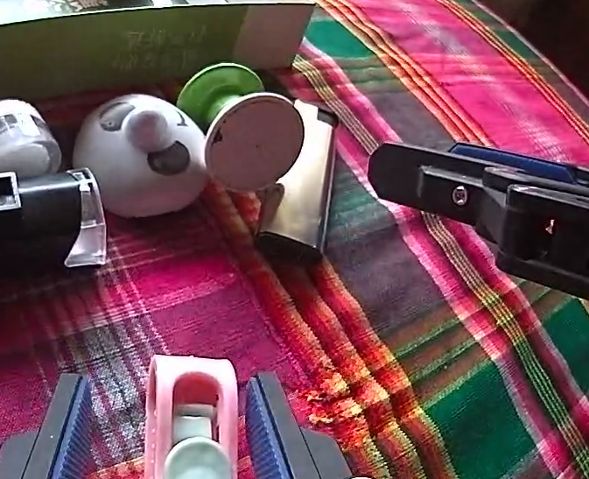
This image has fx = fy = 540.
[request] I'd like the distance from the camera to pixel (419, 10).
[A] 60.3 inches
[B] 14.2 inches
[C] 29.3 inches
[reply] [B]
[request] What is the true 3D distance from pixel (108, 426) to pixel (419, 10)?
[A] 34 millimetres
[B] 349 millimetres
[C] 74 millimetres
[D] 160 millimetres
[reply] [B]
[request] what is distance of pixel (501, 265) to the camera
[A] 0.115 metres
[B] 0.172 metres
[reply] [A]
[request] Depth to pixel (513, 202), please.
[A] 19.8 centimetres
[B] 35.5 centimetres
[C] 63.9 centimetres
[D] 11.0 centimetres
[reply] [D]
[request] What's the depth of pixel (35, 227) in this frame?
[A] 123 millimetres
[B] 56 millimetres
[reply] [A]
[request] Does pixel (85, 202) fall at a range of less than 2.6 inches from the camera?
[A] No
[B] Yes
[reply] [A]
